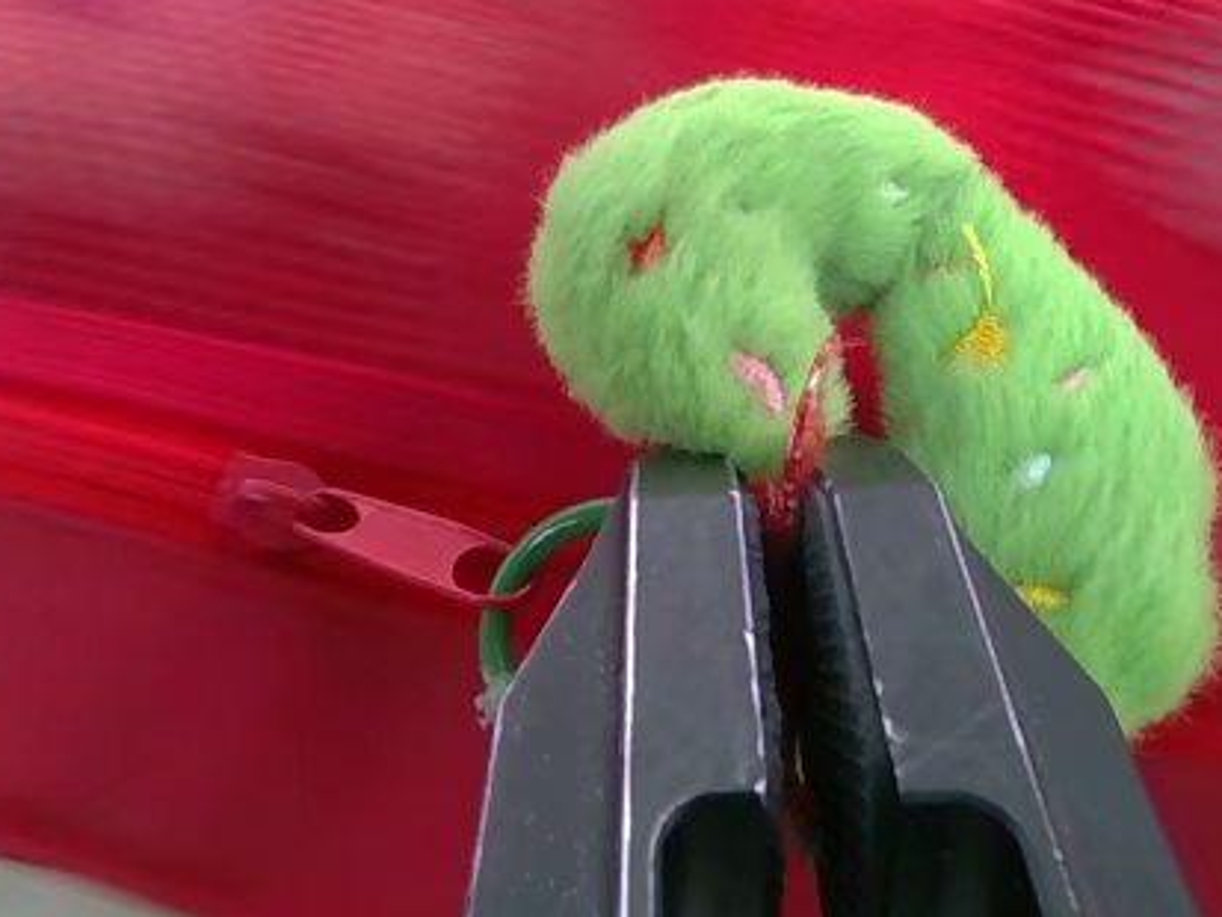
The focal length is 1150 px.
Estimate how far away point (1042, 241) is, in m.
0.108
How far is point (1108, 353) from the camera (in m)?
0.103
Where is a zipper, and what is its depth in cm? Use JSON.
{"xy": [107, 465], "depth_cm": 11.7}
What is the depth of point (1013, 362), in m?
0.100
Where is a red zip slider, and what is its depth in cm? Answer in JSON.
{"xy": [279, 504], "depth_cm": 11.2}
